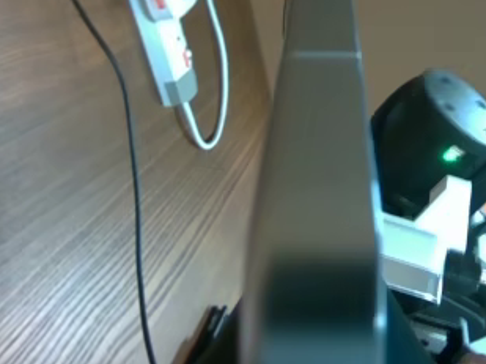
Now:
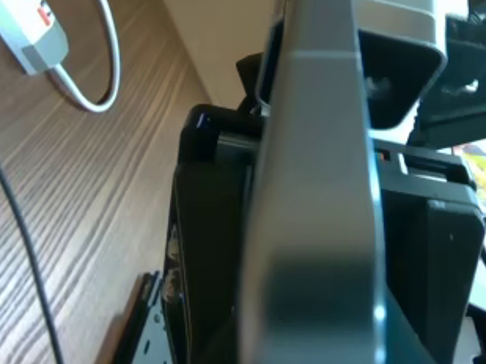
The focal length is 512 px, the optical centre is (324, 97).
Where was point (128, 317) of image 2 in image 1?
[194, 342]
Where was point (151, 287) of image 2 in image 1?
[217, 321]
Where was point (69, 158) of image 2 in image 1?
[178, 184]
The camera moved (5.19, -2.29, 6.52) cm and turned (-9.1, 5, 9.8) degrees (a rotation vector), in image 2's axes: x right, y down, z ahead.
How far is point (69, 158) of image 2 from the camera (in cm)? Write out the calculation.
Match in image 1: (178, 184)
Lens distortion: small
Without the rotation = (178, 184) rotated by (9.1, -5, -9.8) degrees = (142, 131)
Shift in x = 142 - 69 = 73 px
Pixels from centre = 142 - 324 = -182 px
Depth = (focal length * move right - pixels from centre * move ahead) / shift = (512 * 5.19 - (-182) * 6.52) / 73 = (2657.28 - (-1186.64)) / 73 = 3843.92 / 73 = 52.7 cm
